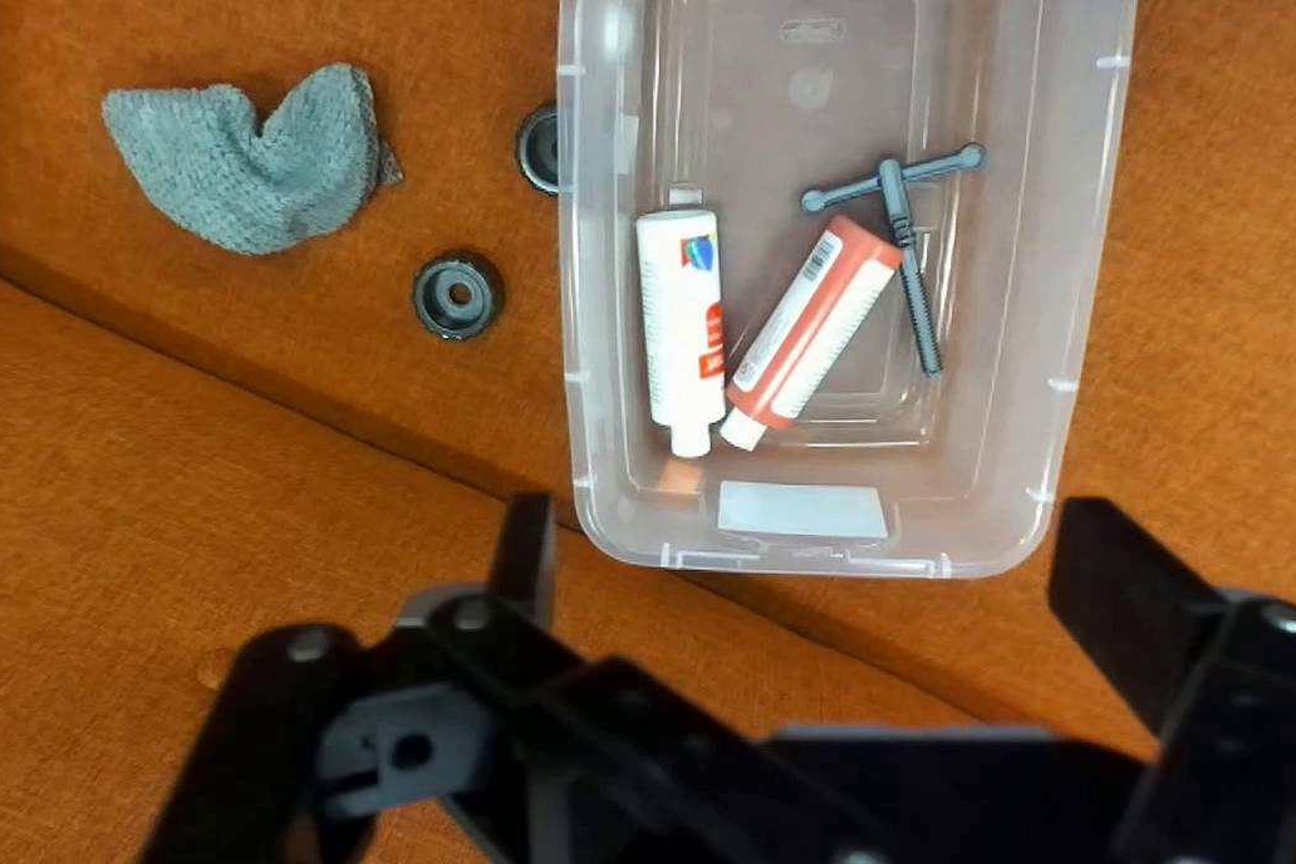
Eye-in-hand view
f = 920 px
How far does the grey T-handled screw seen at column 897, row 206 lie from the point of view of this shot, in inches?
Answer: Looks like 23.1 in.
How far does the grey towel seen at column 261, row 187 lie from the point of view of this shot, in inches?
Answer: Looks like 22.8 in.
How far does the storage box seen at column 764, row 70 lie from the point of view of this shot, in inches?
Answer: Looks like 23.4 in.
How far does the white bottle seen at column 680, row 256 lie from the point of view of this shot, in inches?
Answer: Looks like 23.1 in.
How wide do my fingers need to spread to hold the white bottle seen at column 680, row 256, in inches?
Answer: I'd say 2.0 in.
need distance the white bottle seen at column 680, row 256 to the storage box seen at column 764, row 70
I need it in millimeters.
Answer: Somewhere around 133 mm.
